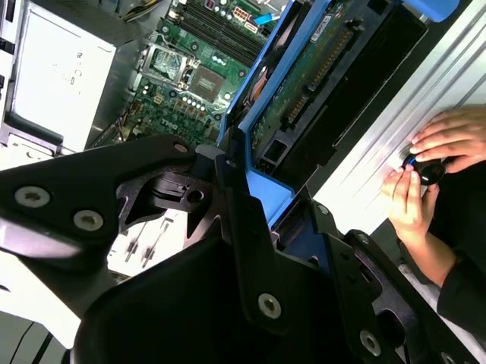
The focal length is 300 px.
[request] Answer up or down. In the frame, which way is the small black knob from the processor chip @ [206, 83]?
[reply] down
[request] Given that the small black knob won't move, must the processor chip go left or right to reach it?
[reply] right
[request] From this view, does the processor chip appear narrower than 3.4 inches? Write 1 for yes and 0 for no.
[reply] 1
